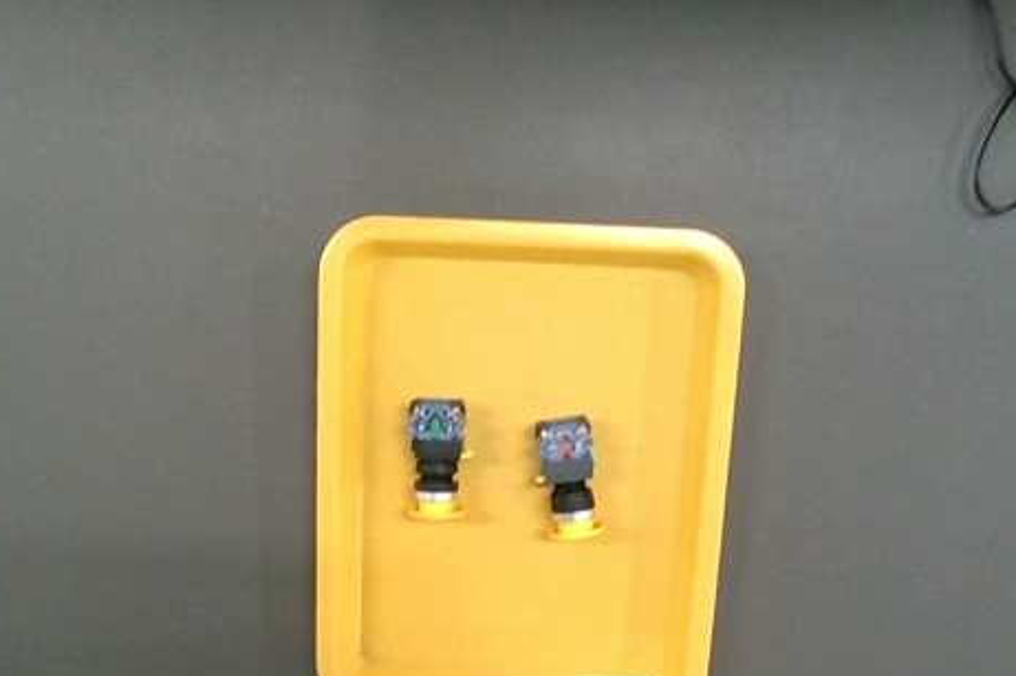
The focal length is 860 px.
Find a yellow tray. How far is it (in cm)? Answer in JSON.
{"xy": [466, 622], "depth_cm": 60.3}
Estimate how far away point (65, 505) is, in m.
0.61
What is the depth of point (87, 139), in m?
0.56
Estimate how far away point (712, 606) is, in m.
0.57
